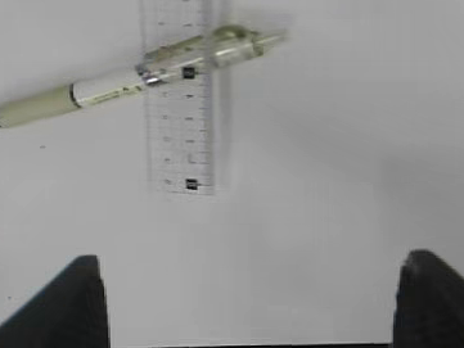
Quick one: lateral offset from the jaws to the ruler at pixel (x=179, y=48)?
The arm's lateral step to align the jaws with the ruler at pixel (x=179, y=48) is 25 mm to the left.
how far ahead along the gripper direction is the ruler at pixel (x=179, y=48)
Depth-wise, along the approach, the ruler at pixel (x=179, y=48) lies in front of the fingers by 155 mm.
